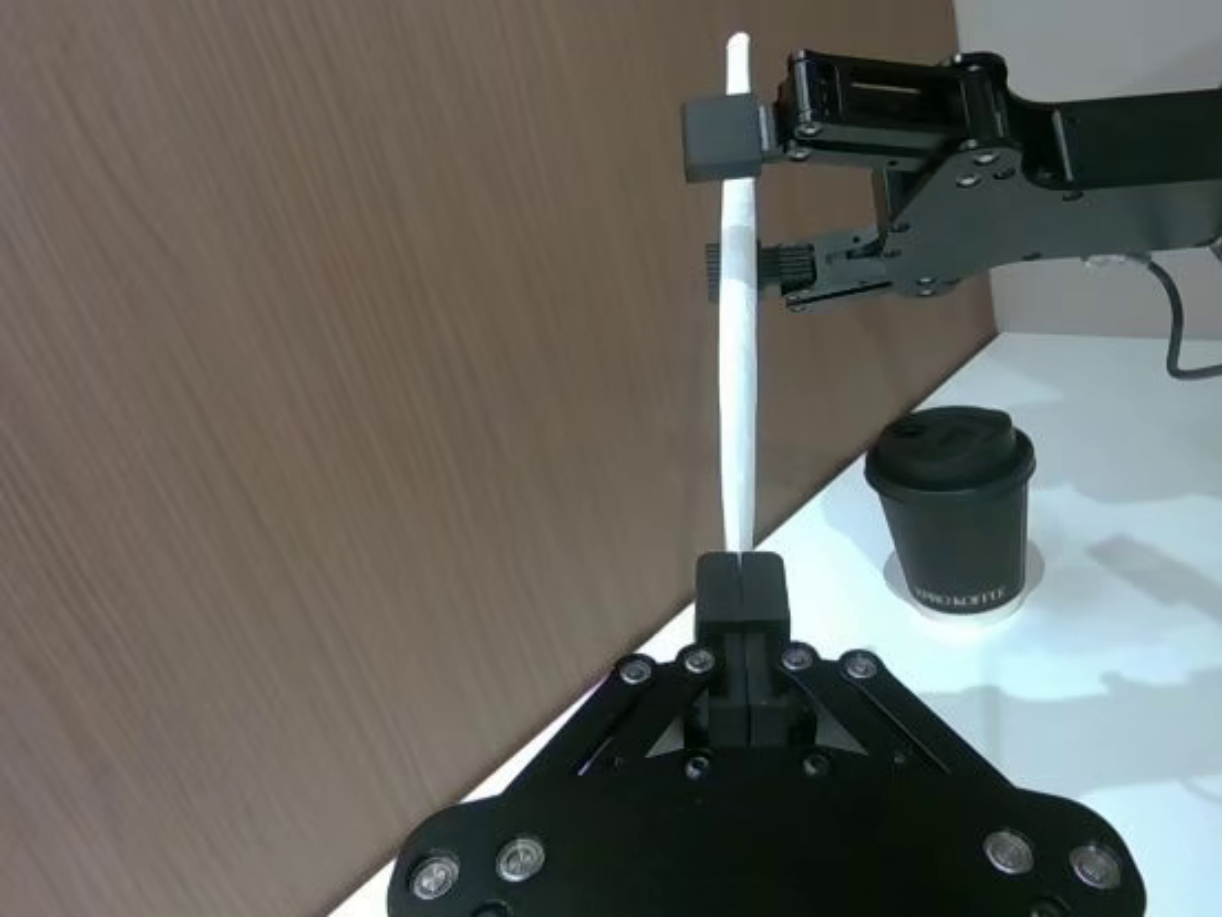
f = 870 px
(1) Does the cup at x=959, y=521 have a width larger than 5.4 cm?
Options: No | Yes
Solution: Yes
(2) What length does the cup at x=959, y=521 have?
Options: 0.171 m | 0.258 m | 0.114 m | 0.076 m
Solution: 0.114 m
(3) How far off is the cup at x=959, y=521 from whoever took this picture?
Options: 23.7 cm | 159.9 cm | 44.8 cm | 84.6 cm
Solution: 44.8 cm
